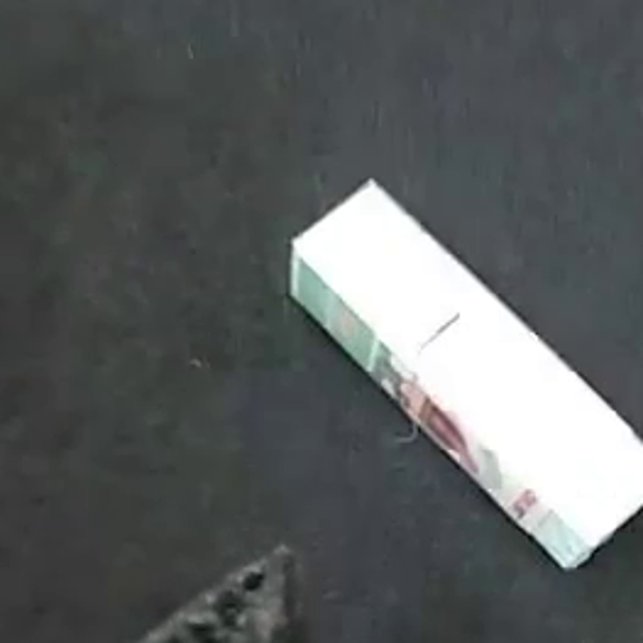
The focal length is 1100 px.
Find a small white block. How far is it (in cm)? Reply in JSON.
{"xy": [477, 377], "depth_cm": 17.5}
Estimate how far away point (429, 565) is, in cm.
18.3
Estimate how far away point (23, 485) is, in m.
0.177
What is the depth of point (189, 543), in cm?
17.8
